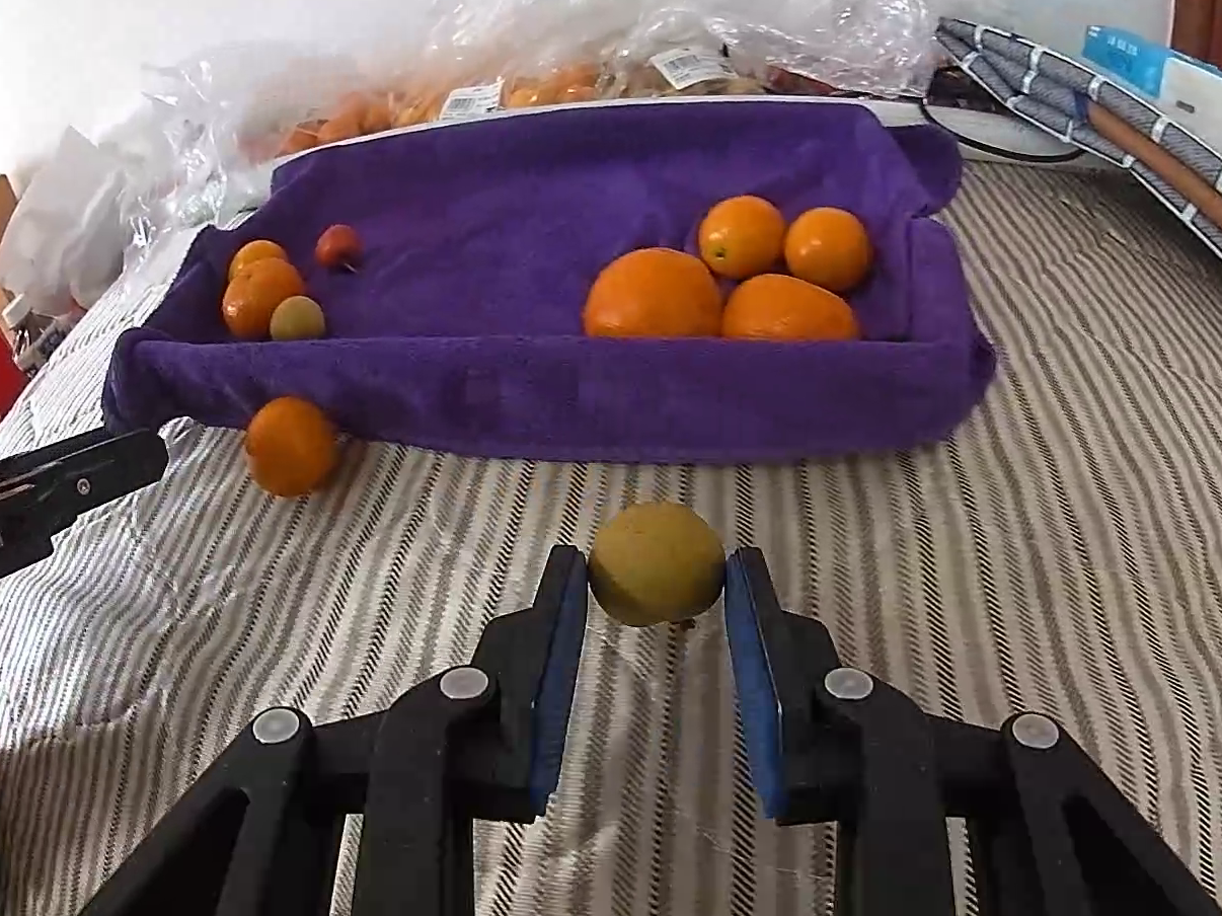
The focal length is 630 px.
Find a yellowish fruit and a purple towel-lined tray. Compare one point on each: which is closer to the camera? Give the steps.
Yellowish fruit: pixel (654, 564), depth ≈ 11.2 cm
Purple towel-lined tray: pixel (543, 395), depth ≈ 17.0 cm
Depths: 11.2 < 17.0
Closer: yellowish fruit
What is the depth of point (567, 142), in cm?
32.0
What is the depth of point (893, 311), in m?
0.19
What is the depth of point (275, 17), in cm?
41.9
